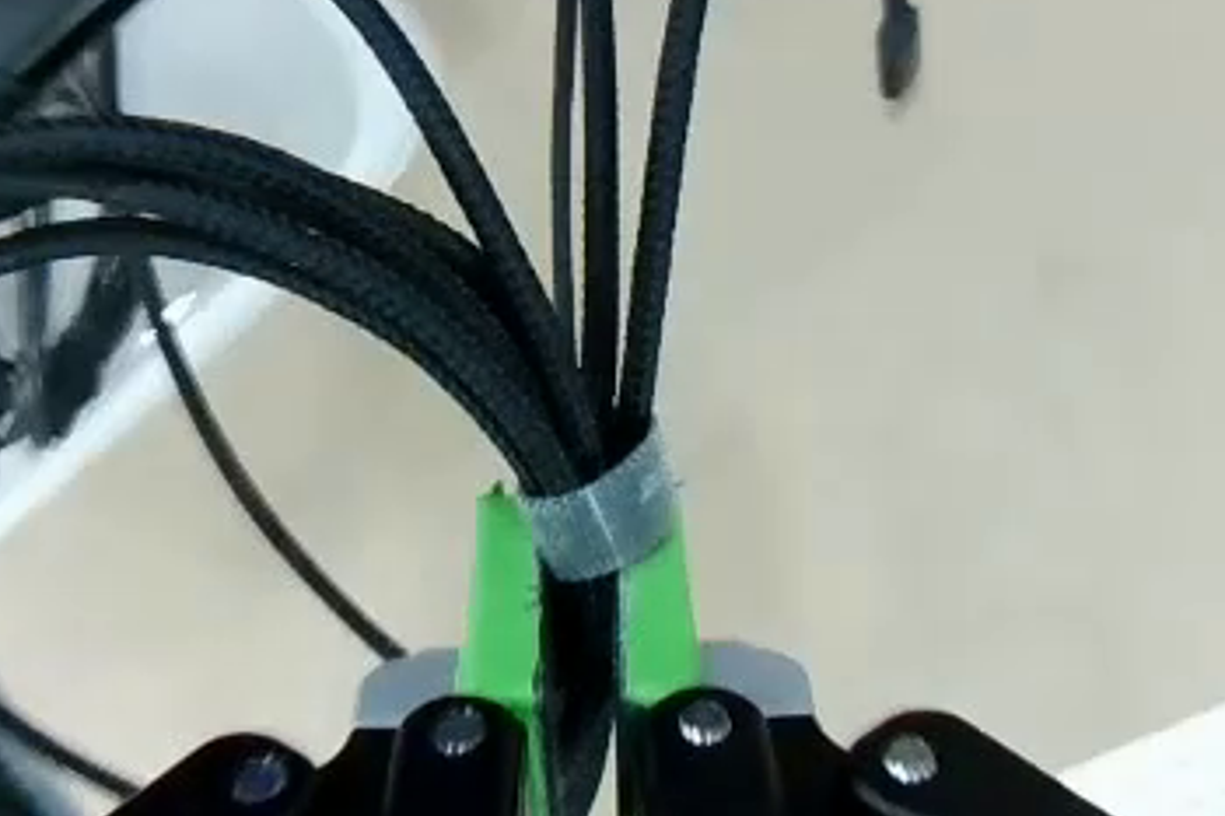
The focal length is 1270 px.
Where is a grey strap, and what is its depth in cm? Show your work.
Pixel: (600, 527)
Endpoints: (541, 552), (673, 480)
Size in the image = √((673 - 541)² + (552 - 480)²) = 150 px
Actual size ≈ 1.6 cm
Distance = focal length × actual size / size in the image = 1270 × 1.6 / 150 = 13.5 cm
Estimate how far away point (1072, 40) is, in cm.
40.7
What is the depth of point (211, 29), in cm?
45.9
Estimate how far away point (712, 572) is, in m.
0.476
